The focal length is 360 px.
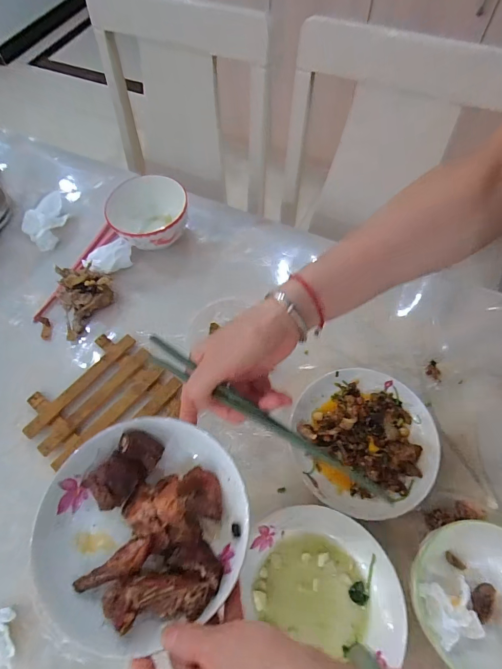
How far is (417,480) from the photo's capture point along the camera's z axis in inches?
15.82

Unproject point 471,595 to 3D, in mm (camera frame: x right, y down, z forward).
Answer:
(213, 252, 348)

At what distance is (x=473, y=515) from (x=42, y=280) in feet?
2.210

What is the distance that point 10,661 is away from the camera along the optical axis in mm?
356

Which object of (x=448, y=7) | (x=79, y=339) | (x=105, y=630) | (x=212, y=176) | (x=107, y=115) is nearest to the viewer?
(x=105, y=630)

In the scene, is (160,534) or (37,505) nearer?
(160,534)

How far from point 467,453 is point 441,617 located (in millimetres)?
175

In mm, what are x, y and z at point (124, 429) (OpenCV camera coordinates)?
(-120, 89, 340)

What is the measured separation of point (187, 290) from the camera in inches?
22.15

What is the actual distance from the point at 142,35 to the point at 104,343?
581mm

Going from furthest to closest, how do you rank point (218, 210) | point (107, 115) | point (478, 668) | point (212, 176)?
point (107, 115), point (212, 176), point (218, 210), point (478, 668)

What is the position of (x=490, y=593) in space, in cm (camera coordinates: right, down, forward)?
(23.2, 25.1, 34.8)

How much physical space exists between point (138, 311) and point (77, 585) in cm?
35.6

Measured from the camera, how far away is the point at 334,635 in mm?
351

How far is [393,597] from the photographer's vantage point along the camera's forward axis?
13.60 inches

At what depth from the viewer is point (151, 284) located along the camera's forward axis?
0.562m

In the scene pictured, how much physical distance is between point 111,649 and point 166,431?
16.0 centimetres

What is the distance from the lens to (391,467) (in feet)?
1.333

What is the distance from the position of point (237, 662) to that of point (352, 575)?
197mm

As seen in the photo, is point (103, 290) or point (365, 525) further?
point (103, 290)

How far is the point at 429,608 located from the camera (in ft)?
1.100

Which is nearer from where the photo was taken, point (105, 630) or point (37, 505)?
point (105, 630)

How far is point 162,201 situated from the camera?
60.8 centimetres
